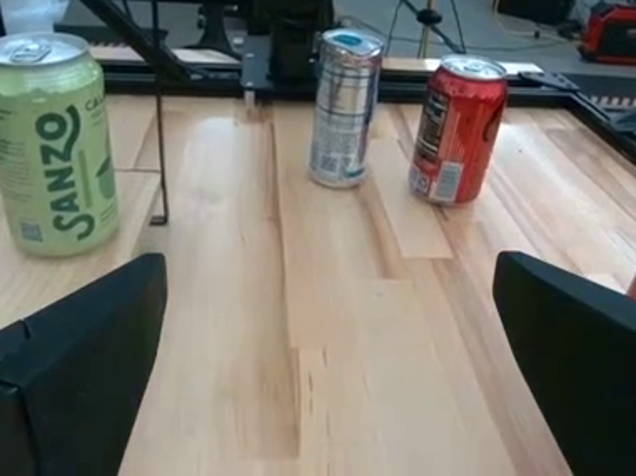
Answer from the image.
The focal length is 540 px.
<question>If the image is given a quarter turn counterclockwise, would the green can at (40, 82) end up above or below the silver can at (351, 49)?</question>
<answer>Below.</answer>
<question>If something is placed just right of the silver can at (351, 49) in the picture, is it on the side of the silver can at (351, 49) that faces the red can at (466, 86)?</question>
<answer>Yes.</answer>
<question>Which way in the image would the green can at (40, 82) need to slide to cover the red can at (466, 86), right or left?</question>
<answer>Right.</answer>
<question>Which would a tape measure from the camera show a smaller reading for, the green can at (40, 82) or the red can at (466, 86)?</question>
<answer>The green can.</answer>
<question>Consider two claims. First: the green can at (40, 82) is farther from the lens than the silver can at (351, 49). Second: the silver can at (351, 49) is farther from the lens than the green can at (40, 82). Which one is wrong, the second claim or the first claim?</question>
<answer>The first claim.</answer>
